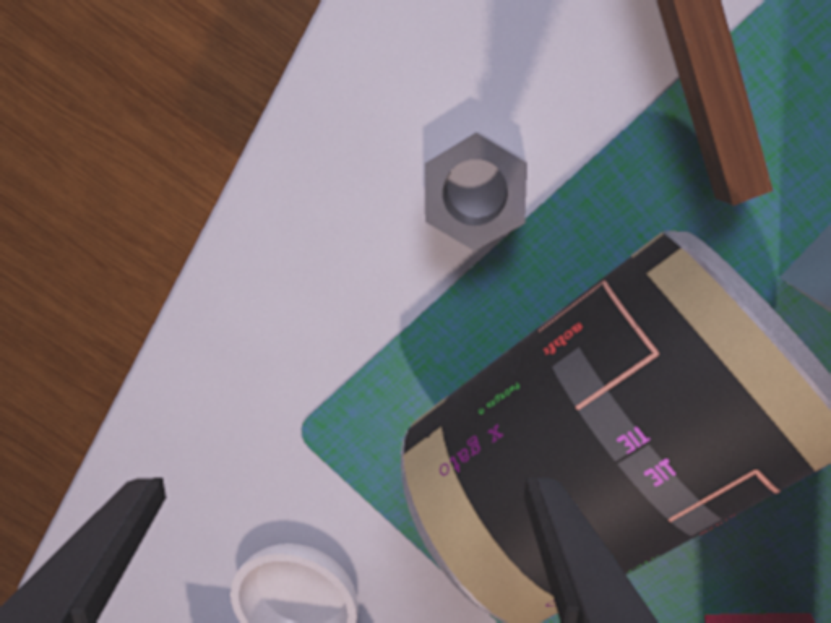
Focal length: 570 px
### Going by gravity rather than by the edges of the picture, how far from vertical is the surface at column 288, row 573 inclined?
About 90°.

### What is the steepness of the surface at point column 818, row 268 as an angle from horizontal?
About 90°.

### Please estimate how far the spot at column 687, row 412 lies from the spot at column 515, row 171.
About 8.6 cm.

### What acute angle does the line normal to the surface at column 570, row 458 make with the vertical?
About 27°.

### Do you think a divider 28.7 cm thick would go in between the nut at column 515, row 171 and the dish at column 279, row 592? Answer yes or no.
No.

